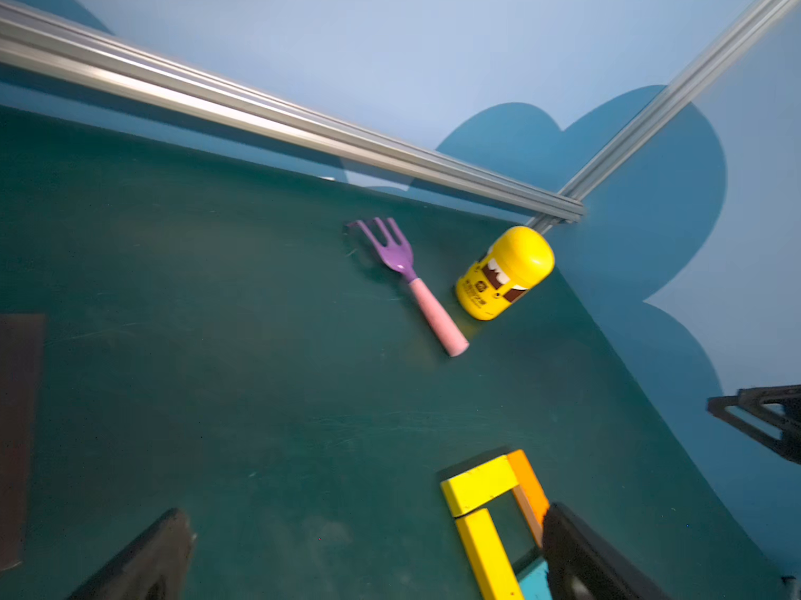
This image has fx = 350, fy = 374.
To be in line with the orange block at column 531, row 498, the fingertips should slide 16.3 cm right.
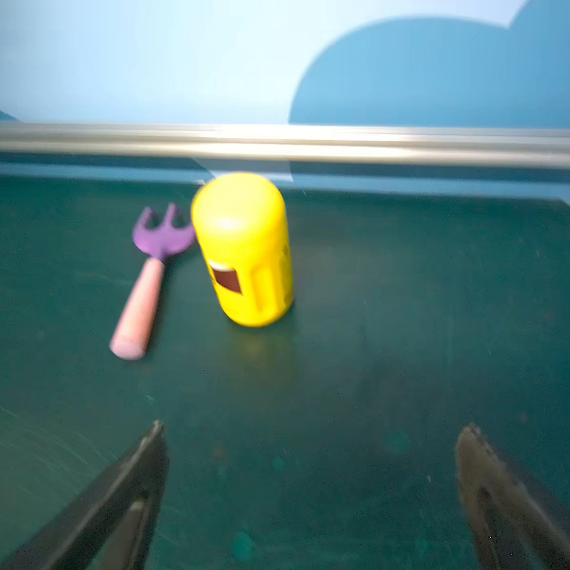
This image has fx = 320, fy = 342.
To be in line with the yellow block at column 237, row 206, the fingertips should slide 5.6 cm left.
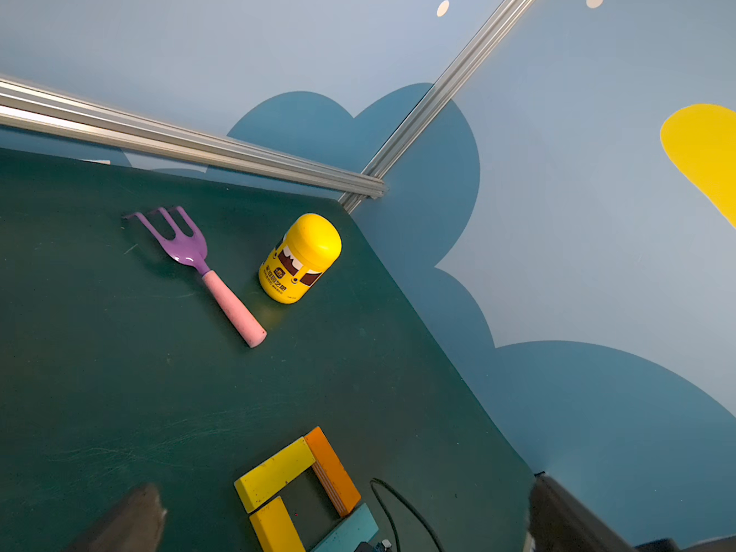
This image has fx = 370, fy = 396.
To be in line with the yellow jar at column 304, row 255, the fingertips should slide 5.0 cm left.
